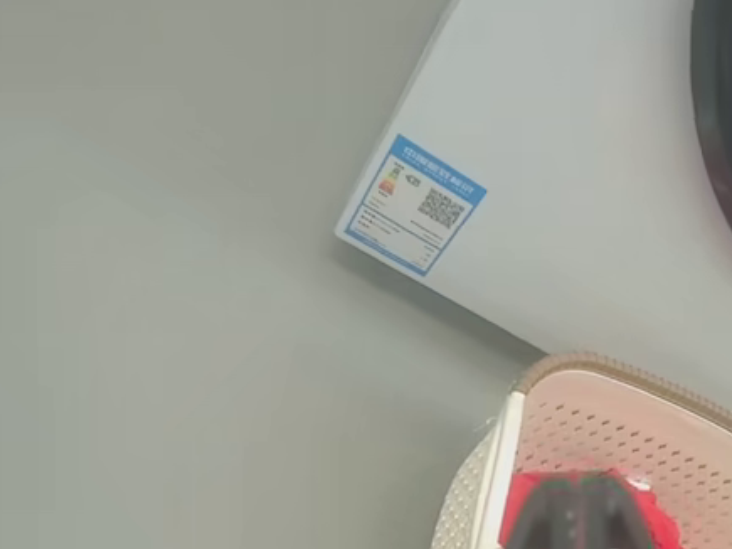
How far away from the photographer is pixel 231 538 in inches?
20.82

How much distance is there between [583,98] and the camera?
49.6cm

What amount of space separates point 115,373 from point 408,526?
20.9cm

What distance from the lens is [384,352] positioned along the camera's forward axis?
25.60 inches

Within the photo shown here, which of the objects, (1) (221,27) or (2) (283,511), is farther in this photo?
(1) (221,27)

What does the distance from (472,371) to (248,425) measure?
0.185 meters

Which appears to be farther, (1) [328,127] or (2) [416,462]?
(1) [328,127]

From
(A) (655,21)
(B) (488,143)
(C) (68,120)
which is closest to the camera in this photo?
(A) (655,21)

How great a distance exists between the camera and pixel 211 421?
1.872 feet

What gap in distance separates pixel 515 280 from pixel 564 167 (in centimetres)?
11.4

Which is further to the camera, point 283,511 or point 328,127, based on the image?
point 328,127

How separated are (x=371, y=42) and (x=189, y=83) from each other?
7.64 inches

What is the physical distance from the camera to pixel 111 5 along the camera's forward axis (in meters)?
0.752

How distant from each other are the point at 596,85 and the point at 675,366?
0.244 meters

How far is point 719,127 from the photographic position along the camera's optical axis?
1.422 feet

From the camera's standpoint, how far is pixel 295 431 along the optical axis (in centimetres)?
58.7

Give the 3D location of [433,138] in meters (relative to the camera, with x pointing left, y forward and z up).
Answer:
(-0.045, 0.561, 0.085)

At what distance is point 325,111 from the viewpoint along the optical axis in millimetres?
775

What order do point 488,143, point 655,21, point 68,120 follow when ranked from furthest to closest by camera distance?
point 68,120 → point 488,143 → point 655,21

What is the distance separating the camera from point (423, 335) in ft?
2.203

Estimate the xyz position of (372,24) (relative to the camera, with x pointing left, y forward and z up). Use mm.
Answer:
(-13, 869, 233)

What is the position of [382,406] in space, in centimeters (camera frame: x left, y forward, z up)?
(-1.1, 62.2, -9.7)

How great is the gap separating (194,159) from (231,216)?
0.172 feet
